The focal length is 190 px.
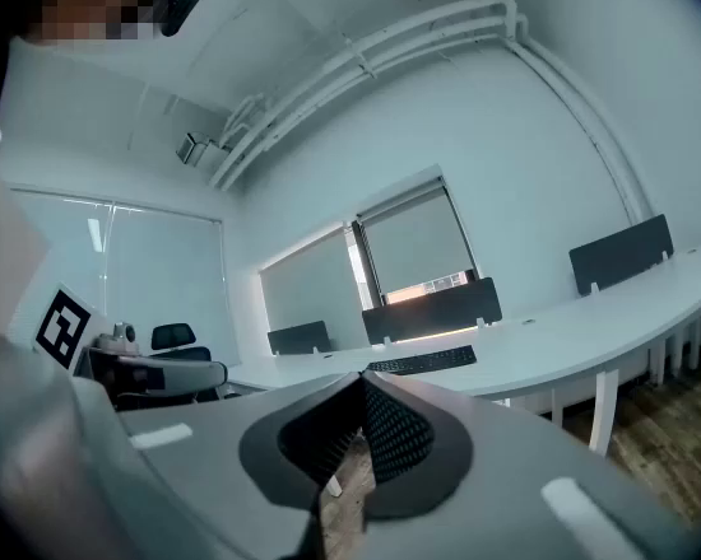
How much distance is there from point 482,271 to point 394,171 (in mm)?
866

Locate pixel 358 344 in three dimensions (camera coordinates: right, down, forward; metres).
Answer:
(0.059, 0.496, 1.440)

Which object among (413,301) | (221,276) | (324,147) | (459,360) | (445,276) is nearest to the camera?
(459,360)

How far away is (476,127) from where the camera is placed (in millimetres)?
882

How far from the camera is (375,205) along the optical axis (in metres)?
1.415

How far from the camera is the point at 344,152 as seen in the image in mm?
1410

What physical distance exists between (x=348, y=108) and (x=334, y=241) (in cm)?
125.5

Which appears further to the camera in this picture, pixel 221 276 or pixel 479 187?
pixel 221 276

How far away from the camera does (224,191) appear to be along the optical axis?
2.058 meters

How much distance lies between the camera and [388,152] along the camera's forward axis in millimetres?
1207

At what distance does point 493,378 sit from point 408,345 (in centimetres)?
60.4

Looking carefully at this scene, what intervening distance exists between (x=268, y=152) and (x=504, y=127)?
2386 millimetres

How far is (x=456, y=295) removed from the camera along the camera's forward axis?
2.992 ft

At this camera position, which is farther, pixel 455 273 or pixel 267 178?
pixel 267 178

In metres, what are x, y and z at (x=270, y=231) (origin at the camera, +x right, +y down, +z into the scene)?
(-0.806, -0.490, 1.861)

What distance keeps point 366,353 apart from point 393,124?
1.623 meters

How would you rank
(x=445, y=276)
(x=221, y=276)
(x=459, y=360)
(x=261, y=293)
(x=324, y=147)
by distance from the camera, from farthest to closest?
(x=261, y=293), (x=221, y=276), (x=324, y=147), (x=445, y=276), (x=459, y=360)

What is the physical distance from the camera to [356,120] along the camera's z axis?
1.365 m

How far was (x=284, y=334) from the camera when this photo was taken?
5.435 feet

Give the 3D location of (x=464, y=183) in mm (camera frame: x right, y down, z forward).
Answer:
(662, -574, 948)

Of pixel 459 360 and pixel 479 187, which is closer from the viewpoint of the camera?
pixel 459 360

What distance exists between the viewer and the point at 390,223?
54.84 inches

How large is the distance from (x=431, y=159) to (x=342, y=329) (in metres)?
1.392
